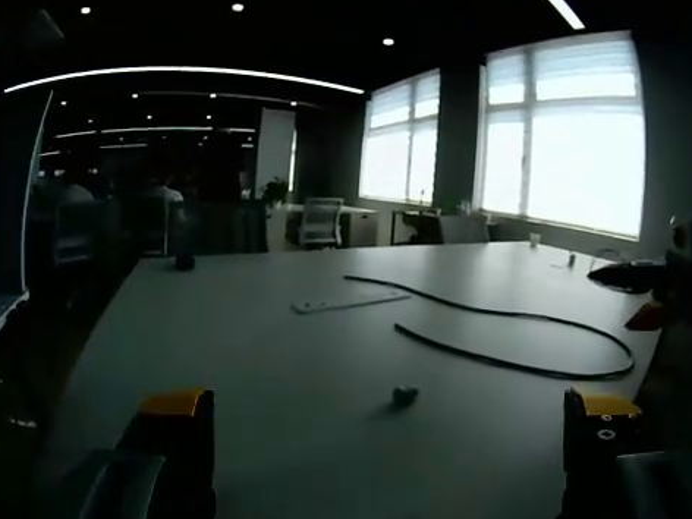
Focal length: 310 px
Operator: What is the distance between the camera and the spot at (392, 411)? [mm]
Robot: 347 mm.
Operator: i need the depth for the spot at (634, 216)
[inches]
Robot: 62 in.
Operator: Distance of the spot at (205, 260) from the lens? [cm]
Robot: 106 cm.
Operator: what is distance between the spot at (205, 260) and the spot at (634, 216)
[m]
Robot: 2.74 m.
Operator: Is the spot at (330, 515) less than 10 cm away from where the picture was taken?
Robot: No.
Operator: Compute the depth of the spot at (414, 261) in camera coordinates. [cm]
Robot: 119 cm.
